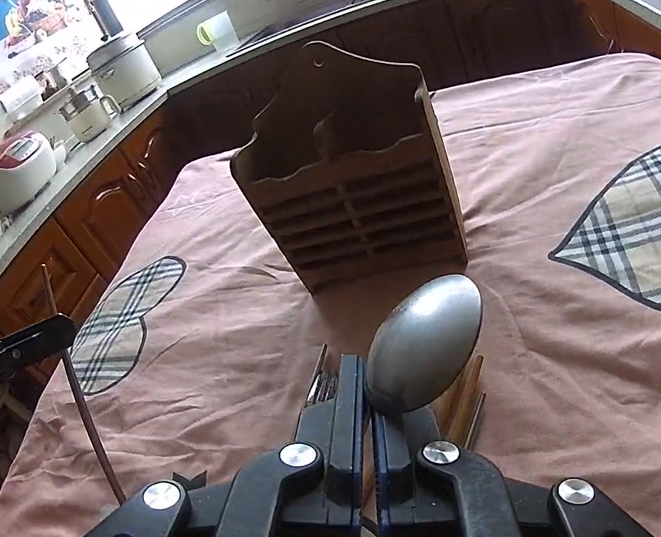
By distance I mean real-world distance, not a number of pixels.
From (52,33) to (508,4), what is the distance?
2104 millimetres

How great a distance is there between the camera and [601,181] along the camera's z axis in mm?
327

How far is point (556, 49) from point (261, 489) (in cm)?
143.4

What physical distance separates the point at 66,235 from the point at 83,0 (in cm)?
172.4

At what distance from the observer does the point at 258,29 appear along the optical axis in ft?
5.828

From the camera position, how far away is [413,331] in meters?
0.096

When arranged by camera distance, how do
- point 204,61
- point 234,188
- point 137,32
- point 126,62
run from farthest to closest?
point 137,32 → point 204,61 → point 126,62 → point 234,188

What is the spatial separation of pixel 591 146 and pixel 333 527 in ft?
1.394

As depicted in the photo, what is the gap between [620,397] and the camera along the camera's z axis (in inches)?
8.00

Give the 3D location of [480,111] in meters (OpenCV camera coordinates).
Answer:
(0.185, -0.195, 0.501)

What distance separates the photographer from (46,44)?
166.4cm

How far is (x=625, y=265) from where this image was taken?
0.261m

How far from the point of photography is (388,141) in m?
0.326

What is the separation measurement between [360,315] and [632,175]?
268mm

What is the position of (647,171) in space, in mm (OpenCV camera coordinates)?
(275, -83, 305)

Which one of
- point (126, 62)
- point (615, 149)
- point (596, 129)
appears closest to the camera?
point (615, 149)

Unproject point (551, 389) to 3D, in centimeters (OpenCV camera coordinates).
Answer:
(12.9, 7.3, 22.9)

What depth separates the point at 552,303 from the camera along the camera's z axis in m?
0.271

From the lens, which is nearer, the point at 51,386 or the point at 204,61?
the point at 51,386

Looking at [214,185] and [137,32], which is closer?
[214,185]

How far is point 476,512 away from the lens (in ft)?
0.206

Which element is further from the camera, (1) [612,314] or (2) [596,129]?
(2) [596,129]

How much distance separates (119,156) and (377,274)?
4.117 feet
